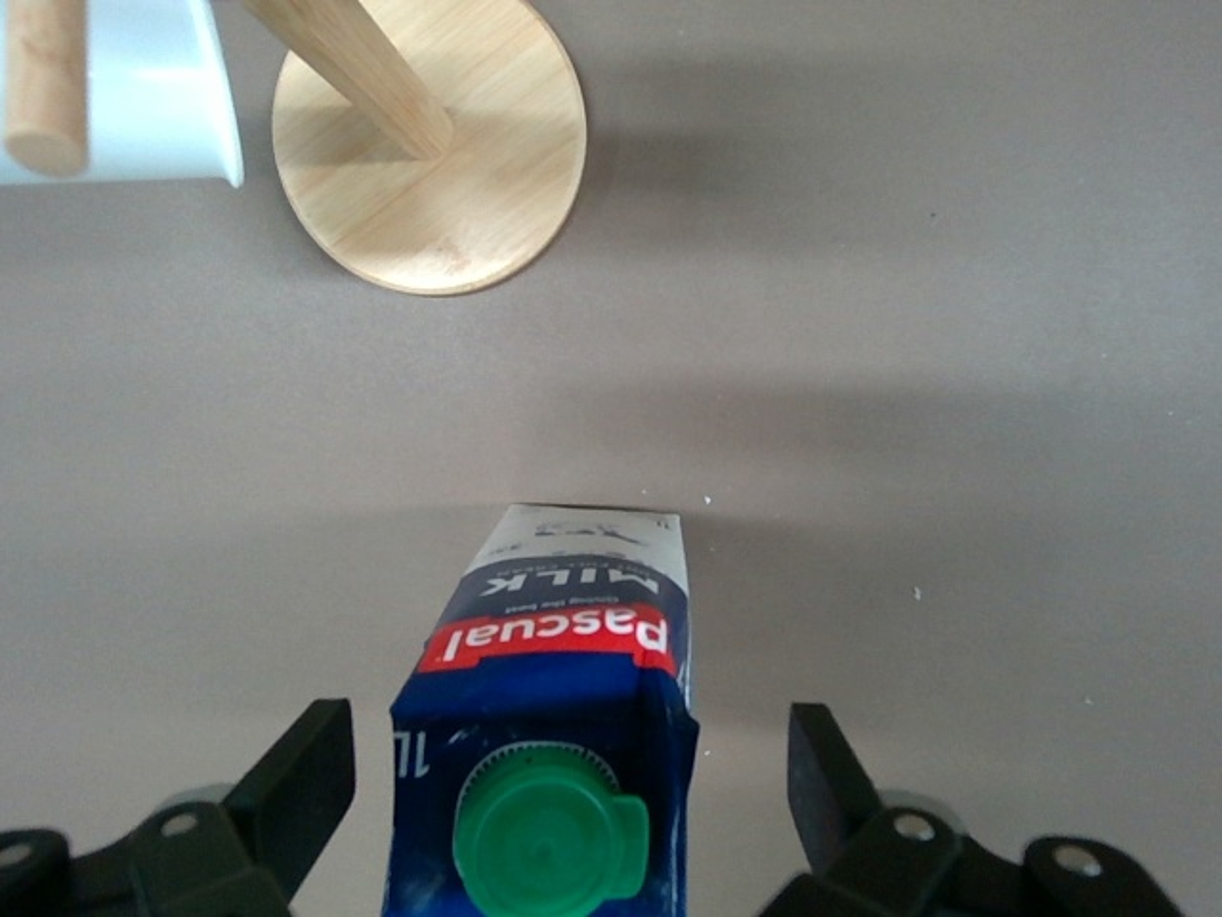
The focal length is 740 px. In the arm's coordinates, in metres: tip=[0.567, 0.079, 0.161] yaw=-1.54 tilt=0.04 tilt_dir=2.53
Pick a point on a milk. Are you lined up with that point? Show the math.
Milk: at (554, 652)
Spot straight below the gripper: (570, 746)
Gap right in the picture: about -0.002 m
Gap up in the picture: about 0.024 m
Picture right, in the arm's axes = (cos(yaw), sin(yaw)) = (cos(-1.54), sin(-1.54)) = (0.031, -1.000)
Picture up, in the arm's axes = (-sin(yaw), cos(yaw)) = (1.000, 0.031)
Move = gap right * picture right + gap up * picture up = -0.002 * (0.031, -1.000) + 0.024 * (1.000, 0.031) = (0.024, 0.003) m
Goal = tip + move = (0.567, 0.079) + (0.024, 0.003) = (0.591, 0.082) m
Length of the move = sqrt(0.024^2 + 0.003^2) = 0.024 m
Lined up (within 0.02 m)? 0.024 >= 0.02, so no
